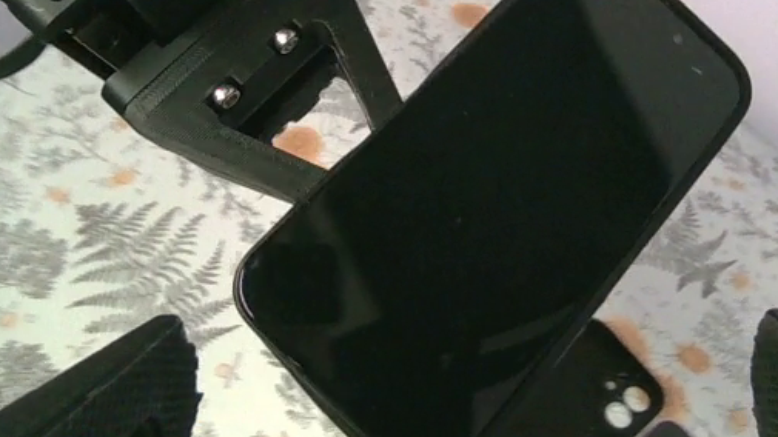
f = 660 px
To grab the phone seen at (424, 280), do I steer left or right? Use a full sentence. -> The side of the gripper that the phone seen at (424, 280) is on is the left.
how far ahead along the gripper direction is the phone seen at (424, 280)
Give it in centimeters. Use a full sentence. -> To be level with the phone seen at (424, 280), the gripper must still advance 6.0 cm.
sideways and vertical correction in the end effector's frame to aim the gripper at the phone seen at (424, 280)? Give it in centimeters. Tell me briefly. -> Shift 1.4 cm to the left and 3.5 cm down.
